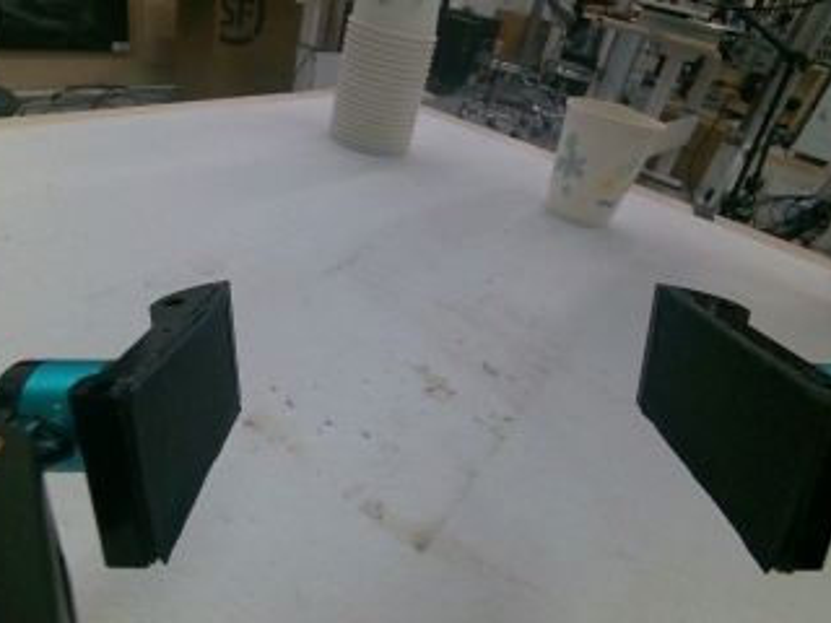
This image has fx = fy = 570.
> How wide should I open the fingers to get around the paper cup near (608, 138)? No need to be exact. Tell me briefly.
It measures about 6 centimeters.
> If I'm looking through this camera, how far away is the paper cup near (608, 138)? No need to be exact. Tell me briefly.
Somewhere near 39 centimeters.
